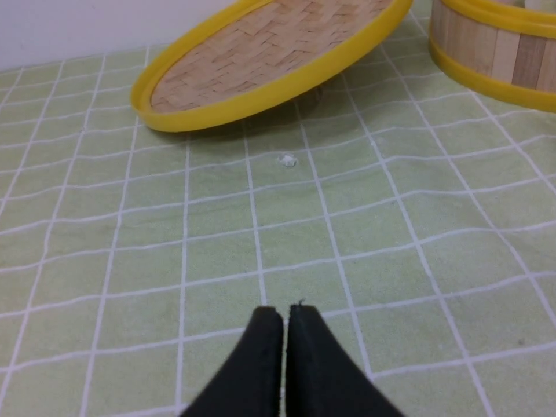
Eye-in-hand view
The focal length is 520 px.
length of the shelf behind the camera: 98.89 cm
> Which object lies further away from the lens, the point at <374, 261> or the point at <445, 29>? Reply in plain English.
I'd go with the point at <445, 29>.
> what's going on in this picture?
a dark gripper points out over a pale green cloth with a white grid pattern, with a yellow-rimmed woven item and part of a round wooden-looking container at the far side.
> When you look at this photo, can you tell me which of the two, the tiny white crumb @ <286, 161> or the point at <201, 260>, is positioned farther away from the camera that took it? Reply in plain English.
The tiny white crumb @ <286, 161> is deeper.
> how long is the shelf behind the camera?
the shelf behind the camera is 98.89 cm long.
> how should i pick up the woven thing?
grip it gently by its rim and lift slowly so the weave doesn't get bent.
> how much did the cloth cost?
can't tell from the photo
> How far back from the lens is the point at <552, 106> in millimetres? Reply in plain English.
397 millimeters from the camera.
